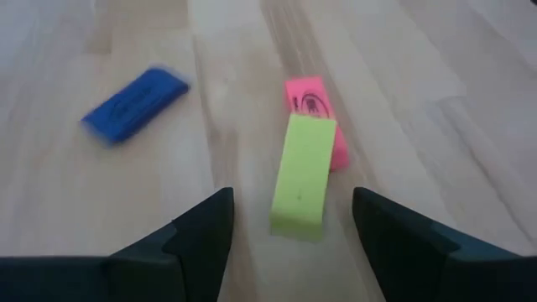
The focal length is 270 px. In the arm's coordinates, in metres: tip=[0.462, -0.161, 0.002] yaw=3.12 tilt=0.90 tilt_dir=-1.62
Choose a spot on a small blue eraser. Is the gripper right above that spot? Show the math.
Small blue eraser: pixel (116, 120)
Where the gripper would land: (295, 200)
Gap right in the image ≈ -0.083 m
Gap up in the image ≈ 0.037 m
Image right, in the arm's axes = (cos(yaw), sin(yaw)) = (cos(3.12), sin(3.12)) = (-1.000, 0.022)
Image up, in the arm's axes = (-sin(yaw), cos(yaw)) = (-0.022, -1.000)
Move = gap right × image right + gap up × image up = -0.083 × (-1.000, 0.022) + 0.037 × (-0.022, -1.000) = (0.082, -0.039) m
Target = tip + move = (0.462, -0.161) + (0.082, -0.039) = (0.544, -0.200) m
Length of the move = √(0.082² + (-0.039)²) = 0.091 m
Lined up (within 0.02 m)? 0.091 ≥ 0.02, so no
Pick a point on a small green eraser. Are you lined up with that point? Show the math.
Small green eraser: pixel (297, 210)
Where the gripper would land: (295, 200)
Gap right in the image ≈ -0.001 m
Gap up in the image ≈ -0.005 m
Image right, in the arm's axes = (cos(yaw), sin(yaw)) = (cos(3.12), sin(3.12)) = (-1.000, 0.022)
Image up, in the arm's axes = (-sin(yaw), cos(yaw)) = (-0.022, -1.000)
Move = gap right × image right + gap up × image up = -0.001 × (-1.000, 0.022) + (-0.005) × (-0.022, -1.000) = (0.001, 0.005) m
Target = tip + move = (0.462, -0.161) + (0.001, 0.005) = (0.463, -0.156) m
Length of the move = √(0.001² + 0.005²) = 0.005 m
Lined up (within 0.02 m)? 0.005 < 0.02, so yes
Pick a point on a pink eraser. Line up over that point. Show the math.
Pink eraser: pixel (308, 101)
Where the gripper would land: (295, 200)
Gap right in the image ≈ 0.007 m
Gap up in the image ≈ 0.048 m
Image right, in the arm's axes = (cos(yaw), sin(yaw)) = (cos(3.12), sin(3.12)) = (-1.000, 0.022)
Image up, in the arm's axes = (-sin(yaw), cos(yaw)) = (-0.022, -1.000)
Move = gap right × image right + gap up × image up = 0.007 × (-1.000, 0.022) + 0.048 × (-0.022, -1.000) = (-0.008, -0.048) m
Target = tip + move = (0.462, -0.161) + (-0.008, -0.048) = (0.454, -0.209) m
Length of the move = √((-0.008)² + (-0.048)²) = 0.049 m
Lined up before the move (within 0.02 m)? 0.049 ≥ 0.02, so no
